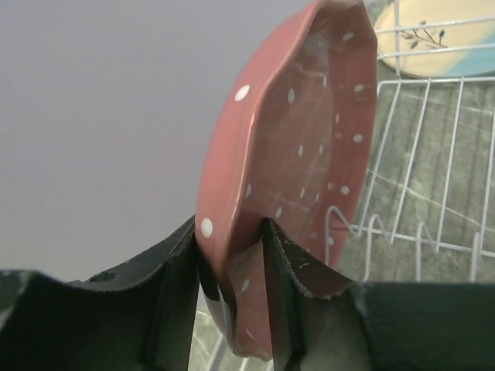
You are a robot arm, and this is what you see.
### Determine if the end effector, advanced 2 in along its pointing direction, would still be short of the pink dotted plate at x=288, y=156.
no

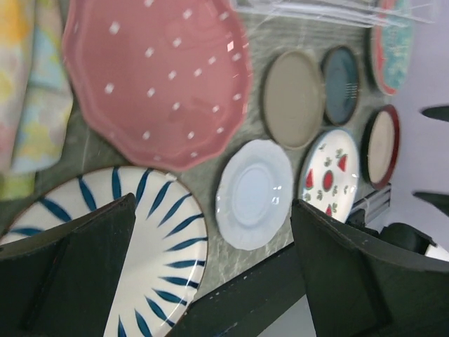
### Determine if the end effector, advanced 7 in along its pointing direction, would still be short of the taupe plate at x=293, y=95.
yes

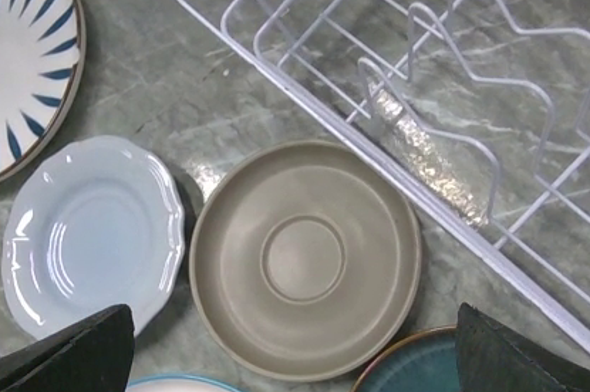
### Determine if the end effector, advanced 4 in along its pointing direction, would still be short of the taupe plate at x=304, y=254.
yes

